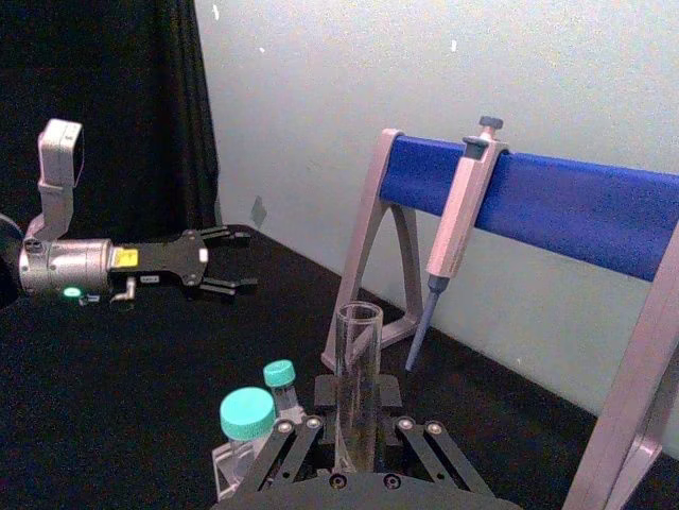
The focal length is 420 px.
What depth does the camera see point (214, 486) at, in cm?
35.7 centimetres
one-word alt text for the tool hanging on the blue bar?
Pipette
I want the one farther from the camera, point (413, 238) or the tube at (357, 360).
point (413, 238)
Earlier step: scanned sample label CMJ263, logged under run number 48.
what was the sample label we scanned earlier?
The scanned sample label was CMJ263.
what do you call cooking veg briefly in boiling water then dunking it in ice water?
Blanching
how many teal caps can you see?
There are two teal caps.
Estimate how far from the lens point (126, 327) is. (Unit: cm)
58.5 centimetres
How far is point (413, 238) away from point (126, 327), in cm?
41.4 centimetres
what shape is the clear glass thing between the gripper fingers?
It's a tall, narrow cylinder.
